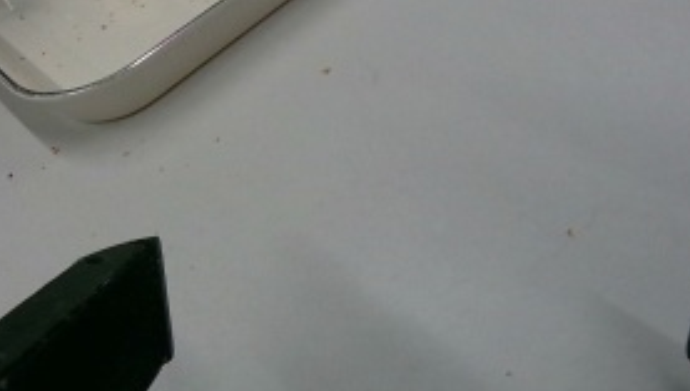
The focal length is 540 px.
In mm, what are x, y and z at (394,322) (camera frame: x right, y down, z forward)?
(11, 28, 116)

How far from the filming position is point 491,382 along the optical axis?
0.10 metres

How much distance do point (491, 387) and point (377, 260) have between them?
39mm

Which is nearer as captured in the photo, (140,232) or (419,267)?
(419,267)

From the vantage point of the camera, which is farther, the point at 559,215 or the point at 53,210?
the point at 53,210

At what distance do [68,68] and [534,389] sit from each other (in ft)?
0.61

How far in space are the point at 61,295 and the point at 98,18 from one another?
171mm

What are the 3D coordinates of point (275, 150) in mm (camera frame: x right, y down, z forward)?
(-19, -13, 156)

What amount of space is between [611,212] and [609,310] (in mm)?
25

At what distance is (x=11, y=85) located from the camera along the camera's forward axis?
0.17 m

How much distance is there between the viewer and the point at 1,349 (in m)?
0.06

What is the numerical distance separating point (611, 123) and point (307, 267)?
0.280 ft

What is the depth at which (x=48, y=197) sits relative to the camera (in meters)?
0.16

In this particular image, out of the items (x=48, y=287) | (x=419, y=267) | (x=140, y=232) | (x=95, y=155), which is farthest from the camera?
(x=95, y=155)

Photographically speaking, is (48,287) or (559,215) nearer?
(48,287)

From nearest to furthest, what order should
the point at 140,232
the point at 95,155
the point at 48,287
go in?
the point at 48,287, the point at 140,232, the point at 95,155

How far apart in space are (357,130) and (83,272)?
90 mm

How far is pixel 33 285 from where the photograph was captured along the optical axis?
0.470 ft

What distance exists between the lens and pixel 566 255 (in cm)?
11.7

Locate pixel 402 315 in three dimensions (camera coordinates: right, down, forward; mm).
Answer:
(13, 26, 117)

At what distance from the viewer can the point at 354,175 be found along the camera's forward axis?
0.472 feet

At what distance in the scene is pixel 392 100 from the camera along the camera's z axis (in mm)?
157

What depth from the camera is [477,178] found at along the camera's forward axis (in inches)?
5.30
